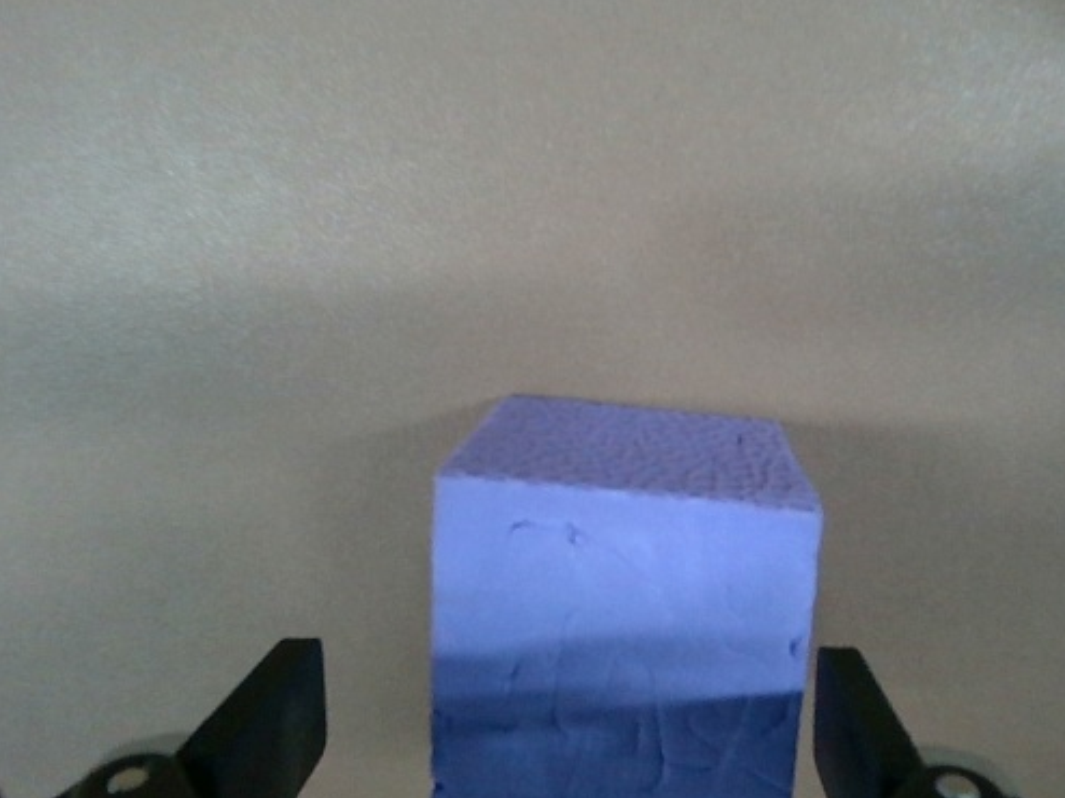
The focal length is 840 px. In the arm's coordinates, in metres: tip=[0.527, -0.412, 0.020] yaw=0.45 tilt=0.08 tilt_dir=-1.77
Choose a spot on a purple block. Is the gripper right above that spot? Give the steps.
Purple block: at (621, 654)
Where the gripper would land: (570, 687)
Error right in the image ≈ 0.012 m
Error up in the image ≈ 0.025 m
Image right, in the arm's axes = (cos(yaw), sin(yaw)) = (cos(0.45), sin(0.45)) = (0.900, 0.435)
Image up, in the arm's axes = (-sin(yaw), cos(yaw)) = (-0.435, 0.900)
Move = error right × image right + error up × image up = 0.012 × (0.900, 0.435) + 0.025 × (-0.435, 0.900) = (0.000, 0.028) m
New position = tip + move = (0.527, -0.412) + (0.000, 0.028) = (0.527, -0.384) m
Length of the move = √(0.000² + 0.028²) = 0.028 m
Lined up (within 0.02 m)? 0.028 ≥ 0.02, so no
